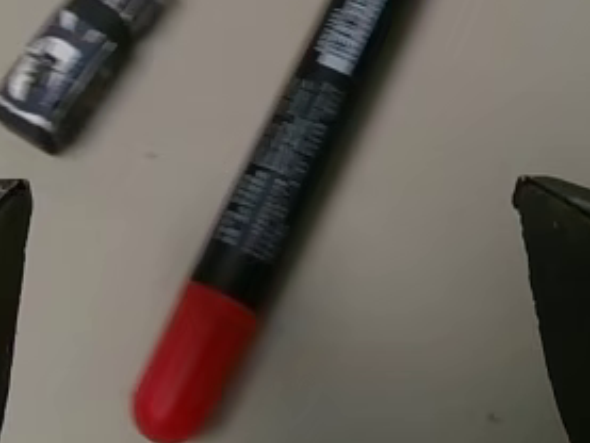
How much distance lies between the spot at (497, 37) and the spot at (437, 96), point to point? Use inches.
0.8 inches
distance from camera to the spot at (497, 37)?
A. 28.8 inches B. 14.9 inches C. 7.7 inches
C. 7.7 inches
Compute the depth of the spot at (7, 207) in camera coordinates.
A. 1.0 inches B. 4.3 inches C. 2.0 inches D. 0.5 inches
B. 4.3 inches
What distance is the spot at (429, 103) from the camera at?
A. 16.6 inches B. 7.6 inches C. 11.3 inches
B. 7.6 inches
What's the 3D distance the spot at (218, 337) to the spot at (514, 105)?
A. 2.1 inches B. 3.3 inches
B. 3.3 inches
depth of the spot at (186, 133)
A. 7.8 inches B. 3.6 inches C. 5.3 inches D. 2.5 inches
A. 7.8 inches
